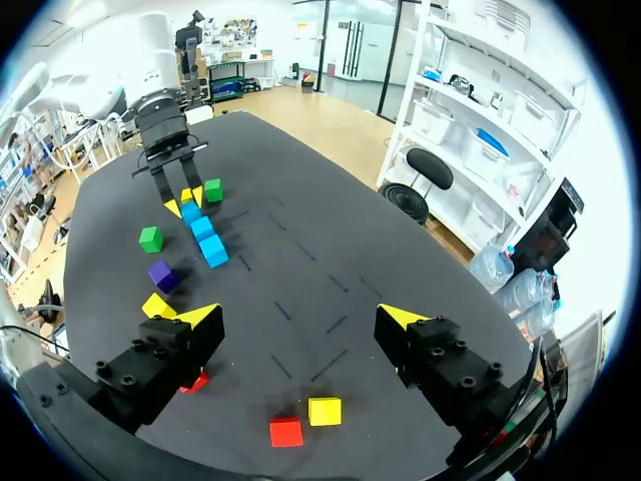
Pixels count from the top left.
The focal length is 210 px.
Find the distance between the spot at pixel (409, 198) and the camera.
Answer: About 1.088 metres
I'd like to know which is nearer the camera: the spot at pixel (264, 57) or the spot at pixel (442, 369).
Answer: The spot at pixel (442, 369)
How far is the spot at pixel (334, 71) from me, looking through this camera?
Answer: About 3.241 metres
Roughly how far is the spot at pixel (355, 296) from the spot at pixel (339, 82) in the actual scene?
Answer: About 4.357 metres
Guess how far the spot at pixel (371, 329) is from the lens.
Answer: About 0.245 metres
Which is nearer in depth, the spot at pixel (339, 82) or the spot at pixel (355, 296)?
Answer: The spot at pixel (355, 296)
